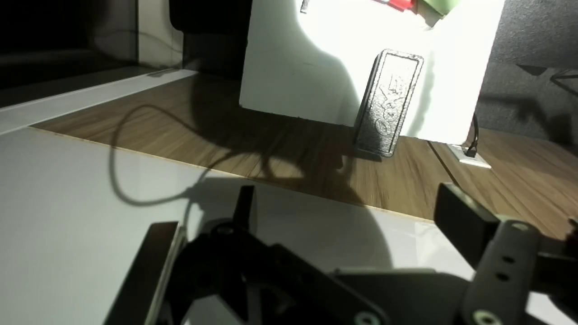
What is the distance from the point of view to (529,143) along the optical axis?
1.22 m

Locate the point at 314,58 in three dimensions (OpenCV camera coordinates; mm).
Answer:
(34, -137, 437)

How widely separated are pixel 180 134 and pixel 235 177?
0.23 meters

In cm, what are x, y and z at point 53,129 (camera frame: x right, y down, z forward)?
(-49.3, -6.9, 69.6)

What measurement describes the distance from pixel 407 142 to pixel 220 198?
678 millimetres

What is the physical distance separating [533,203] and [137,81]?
1.23m

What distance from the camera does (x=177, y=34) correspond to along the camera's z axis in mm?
1421

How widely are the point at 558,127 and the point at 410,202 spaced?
103.3cm

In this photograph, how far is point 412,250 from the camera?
0.52 metres

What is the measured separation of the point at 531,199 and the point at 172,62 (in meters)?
1.39

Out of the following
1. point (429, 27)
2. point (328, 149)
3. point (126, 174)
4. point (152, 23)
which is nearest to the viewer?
point (429, 27)

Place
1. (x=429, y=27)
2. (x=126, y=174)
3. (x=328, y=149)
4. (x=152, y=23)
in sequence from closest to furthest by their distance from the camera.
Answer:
(x=429, y=27) < (x=126, y=174) < (x=328, y=149) < (x=152, y=23)

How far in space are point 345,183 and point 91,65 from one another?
1126 mm

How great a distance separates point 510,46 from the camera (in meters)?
0.45

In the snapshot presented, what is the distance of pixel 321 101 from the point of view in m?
0.45

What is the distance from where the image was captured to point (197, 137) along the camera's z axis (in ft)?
2.58

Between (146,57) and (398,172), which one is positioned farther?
(146,57)

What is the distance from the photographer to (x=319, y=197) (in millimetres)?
620

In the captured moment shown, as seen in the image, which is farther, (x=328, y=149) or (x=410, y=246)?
(x=328, y=149)

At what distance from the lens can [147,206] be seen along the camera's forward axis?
20.09 inches

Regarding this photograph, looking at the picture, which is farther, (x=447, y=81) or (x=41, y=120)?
(x=41, y=120)

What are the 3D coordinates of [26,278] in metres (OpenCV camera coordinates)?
(-0.284, 0.126, 0.359)

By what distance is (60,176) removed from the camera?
54.5 cm
